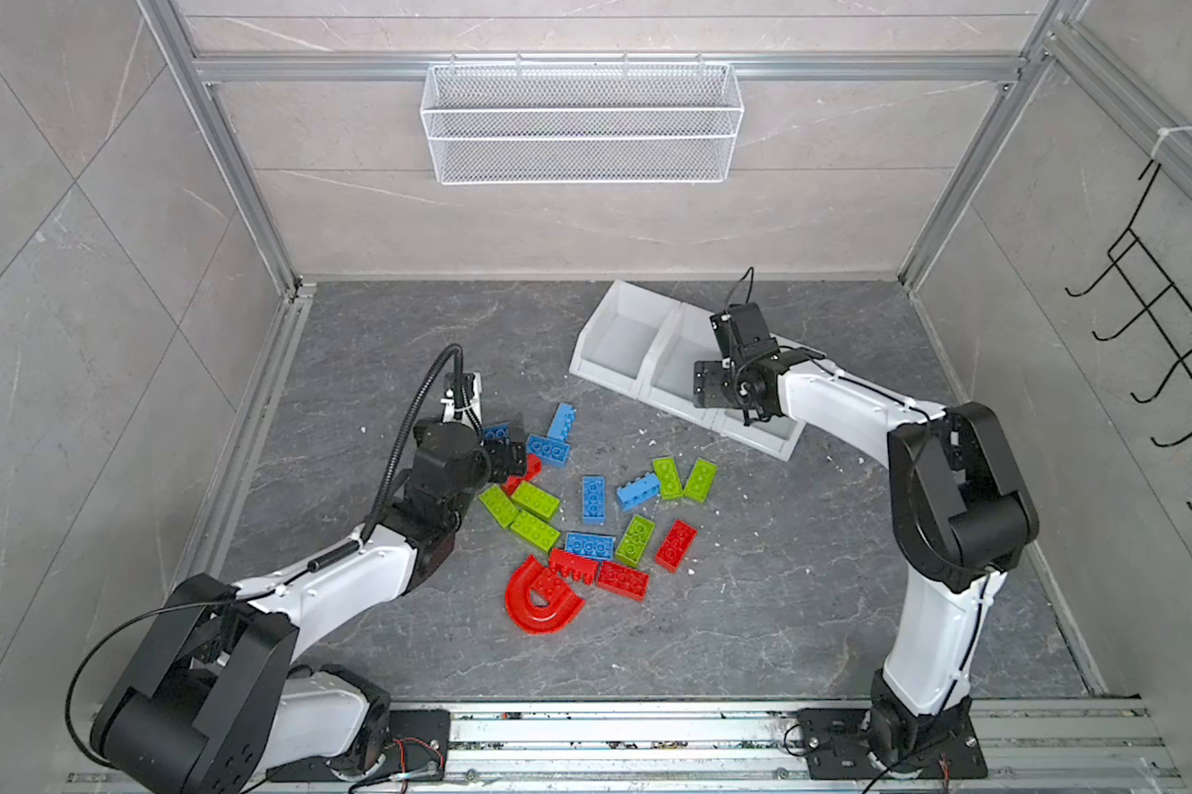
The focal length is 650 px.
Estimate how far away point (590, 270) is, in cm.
126.9
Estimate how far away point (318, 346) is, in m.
1.134
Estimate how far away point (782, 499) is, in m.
0.952
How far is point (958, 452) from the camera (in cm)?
57.1
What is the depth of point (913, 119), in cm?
103.1
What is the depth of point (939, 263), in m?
1.212
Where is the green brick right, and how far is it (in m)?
(631, 548), 0.882 m
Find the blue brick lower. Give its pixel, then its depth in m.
(598, 547), 0.886 m
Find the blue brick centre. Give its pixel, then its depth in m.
(593, 497), 0.929 m
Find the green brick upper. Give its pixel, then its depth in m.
(541, 502), 0.929 m
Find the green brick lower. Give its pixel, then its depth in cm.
(534, 529), 90.5 cm
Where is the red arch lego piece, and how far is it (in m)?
(563, 602), 0.848 m
